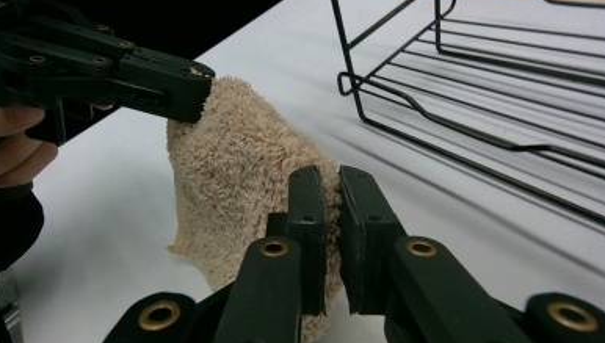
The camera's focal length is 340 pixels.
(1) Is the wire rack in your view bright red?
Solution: No, it's black.
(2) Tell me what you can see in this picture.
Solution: Two black grippers, one of them with a hand beside it, are at a fluffy beige cloth over a white surface, with a black wire rack to the right.
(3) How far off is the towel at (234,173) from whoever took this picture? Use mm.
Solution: Looking through the camera, the towel at (234,173) is about 148 millimetres away.
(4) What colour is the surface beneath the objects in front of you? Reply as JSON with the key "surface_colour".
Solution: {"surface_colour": "white"}
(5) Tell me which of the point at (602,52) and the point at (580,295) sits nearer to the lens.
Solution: In the depth comparison of the point at (602,52) and the point at (580,295), the closer one is the point at (580,295).
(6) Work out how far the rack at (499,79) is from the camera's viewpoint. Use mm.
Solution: From the look of it, the rack at (499,79) is 264 millimetres from the camera.
